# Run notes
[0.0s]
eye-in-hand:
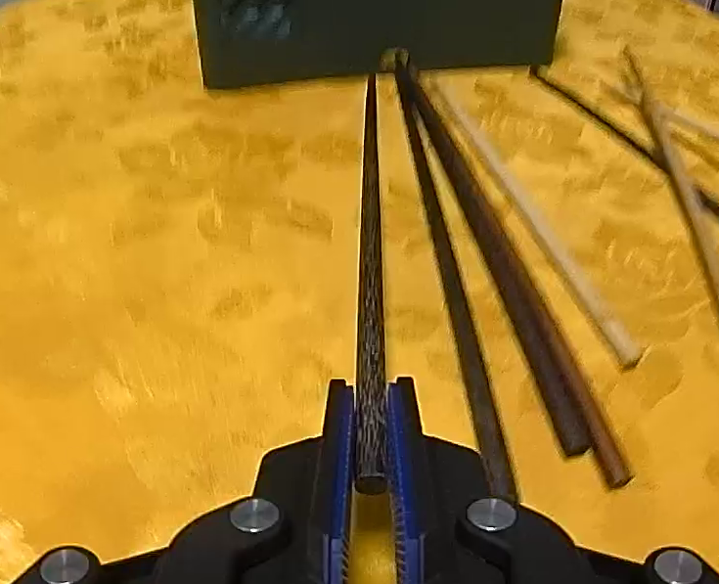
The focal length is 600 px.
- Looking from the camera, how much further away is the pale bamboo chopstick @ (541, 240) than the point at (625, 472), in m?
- About 0.072 m
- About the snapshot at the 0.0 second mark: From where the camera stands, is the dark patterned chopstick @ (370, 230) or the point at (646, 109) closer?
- The dark patterned chopstick @ (370, 230)
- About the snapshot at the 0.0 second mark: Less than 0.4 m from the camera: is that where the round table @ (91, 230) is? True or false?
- True
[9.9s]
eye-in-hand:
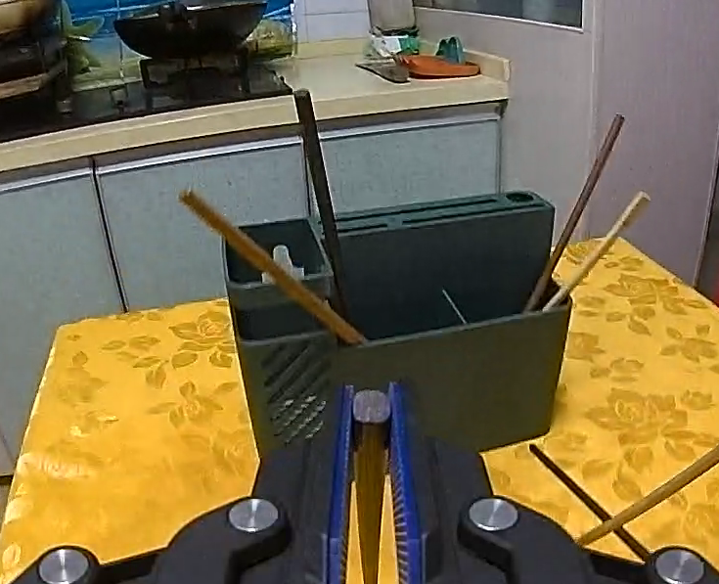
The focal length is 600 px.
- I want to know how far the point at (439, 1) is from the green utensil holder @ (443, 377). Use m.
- About 1.192 m
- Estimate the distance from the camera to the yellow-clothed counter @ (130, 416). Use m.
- About 0.463 m
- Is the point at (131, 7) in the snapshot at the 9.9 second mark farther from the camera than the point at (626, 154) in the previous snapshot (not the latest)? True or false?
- True
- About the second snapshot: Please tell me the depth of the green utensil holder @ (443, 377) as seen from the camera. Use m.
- About 0.370 m
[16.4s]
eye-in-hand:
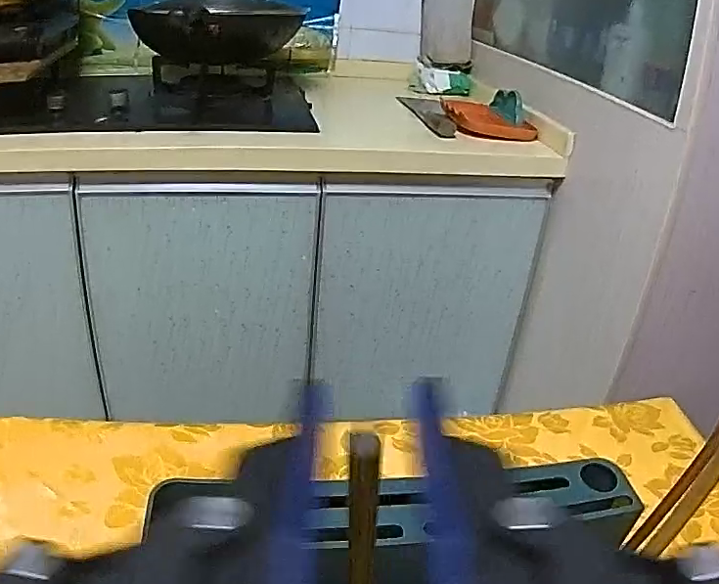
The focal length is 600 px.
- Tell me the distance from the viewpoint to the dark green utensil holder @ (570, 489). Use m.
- About 0.249 m
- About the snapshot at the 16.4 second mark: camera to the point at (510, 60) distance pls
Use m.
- About 1.110 m
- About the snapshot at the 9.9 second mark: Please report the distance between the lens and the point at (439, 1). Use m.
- About 1.298 m
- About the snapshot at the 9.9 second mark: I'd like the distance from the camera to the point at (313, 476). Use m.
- About 0.094 m
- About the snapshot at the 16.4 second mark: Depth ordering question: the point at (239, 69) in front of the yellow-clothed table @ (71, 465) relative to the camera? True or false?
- False
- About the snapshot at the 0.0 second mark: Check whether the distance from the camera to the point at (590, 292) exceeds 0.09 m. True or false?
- True
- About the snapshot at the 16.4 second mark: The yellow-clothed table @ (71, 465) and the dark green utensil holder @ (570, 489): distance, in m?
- About 0.369 m
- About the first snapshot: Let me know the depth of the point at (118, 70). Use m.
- About 0.330 m
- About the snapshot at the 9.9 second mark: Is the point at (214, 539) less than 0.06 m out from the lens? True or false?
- False
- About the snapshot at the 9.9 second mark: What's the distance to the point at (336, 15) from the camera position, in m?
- About 1.456 m
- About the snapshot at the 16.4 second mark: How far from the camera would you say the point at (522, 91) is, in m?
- About 1.060 m
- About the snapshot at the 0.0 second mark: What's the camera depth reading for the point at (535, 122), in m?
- About 0.290 m
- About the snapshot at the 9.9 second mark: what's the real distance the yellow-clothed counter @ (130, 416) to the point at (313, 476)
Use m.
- About 0.417 m
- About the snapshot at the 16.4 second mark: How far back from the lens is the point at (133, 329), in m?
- About 0.930 m
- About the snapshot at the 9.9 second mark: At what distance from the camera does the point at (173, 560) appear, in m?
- About 0.072 m
